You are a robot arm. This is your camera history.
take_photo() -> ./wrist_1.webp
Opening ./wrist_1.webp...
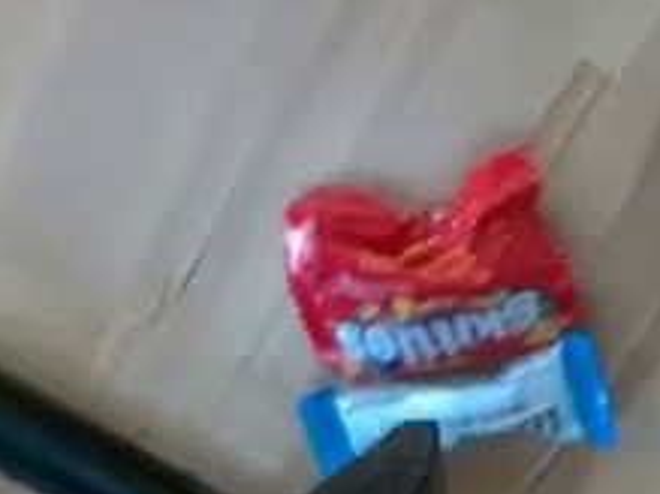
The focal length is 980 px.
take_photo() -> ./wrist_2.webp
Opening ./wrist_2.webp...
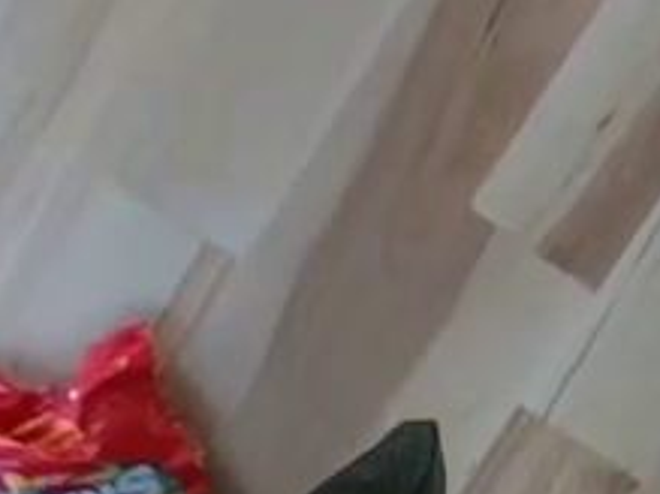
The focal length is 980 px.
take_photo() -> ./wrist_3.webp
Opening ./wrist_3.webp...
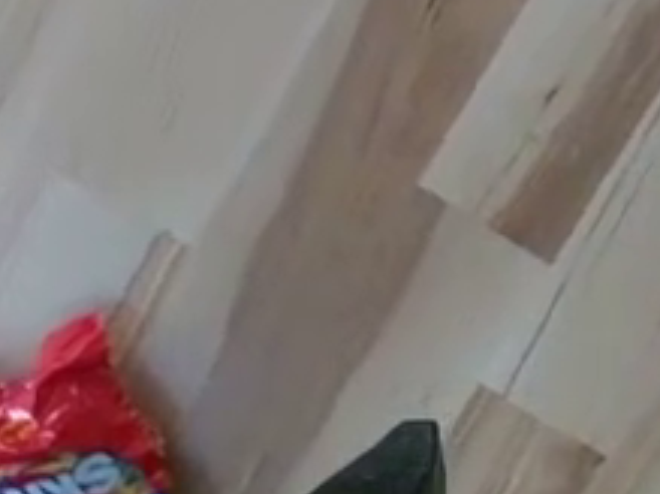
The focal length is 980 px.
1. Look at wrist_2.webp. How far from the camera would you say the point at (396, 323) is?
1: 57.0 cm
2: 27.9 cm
2: 27.9 cm
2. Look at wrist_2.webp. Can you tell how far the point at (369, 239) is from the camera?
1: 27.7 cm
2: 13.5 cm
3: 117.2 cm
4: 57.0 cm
1: 27.7 cm
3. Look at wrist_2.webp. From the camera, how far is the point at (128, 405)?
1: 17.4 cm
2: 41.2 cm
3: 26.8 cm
3: 26.8 cm
